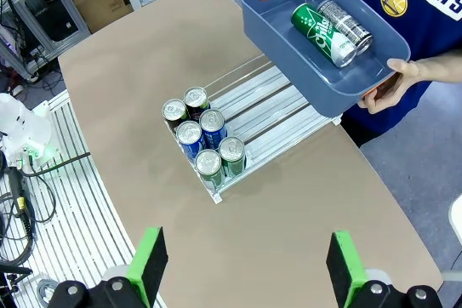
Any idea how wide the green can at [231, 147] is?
4.4 cm wide.
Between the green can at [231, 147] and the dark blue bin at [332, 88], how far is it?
Approximately 24.2 cm.
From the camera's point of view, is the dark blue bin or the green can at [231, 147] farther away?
That would be the green can.
